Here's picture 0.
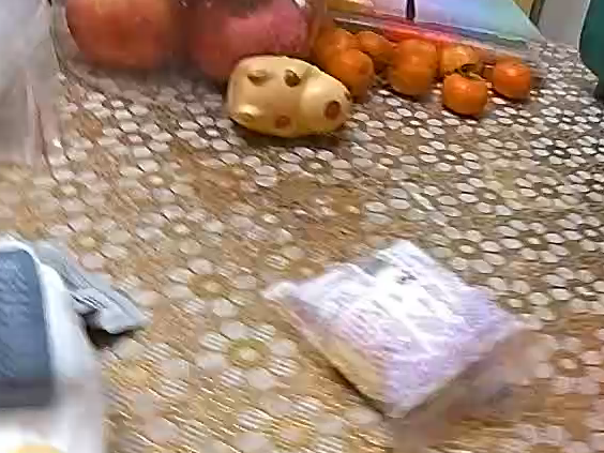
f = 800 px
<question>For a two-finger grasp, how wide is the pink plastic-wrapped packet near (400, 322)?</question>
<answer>3.2 inches</answer>
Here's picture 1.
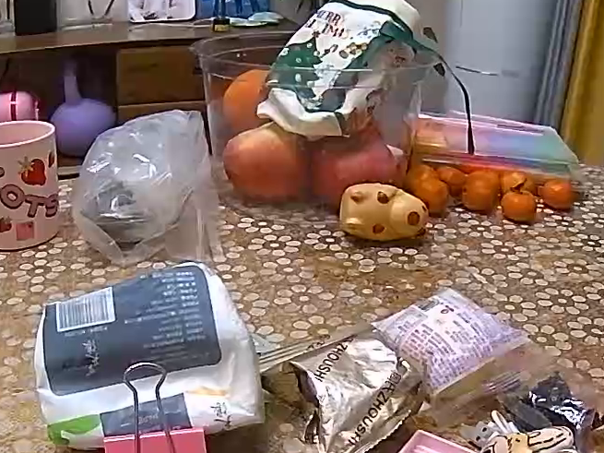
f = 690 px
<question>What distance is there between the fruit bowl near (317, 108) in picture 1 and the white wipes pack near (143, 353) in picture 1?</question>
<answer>13.0 inches</answer>
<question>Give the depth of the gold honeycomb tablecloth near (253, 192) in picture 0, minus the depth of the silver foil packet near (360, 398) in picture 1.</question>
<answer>3.4 inches</answer>
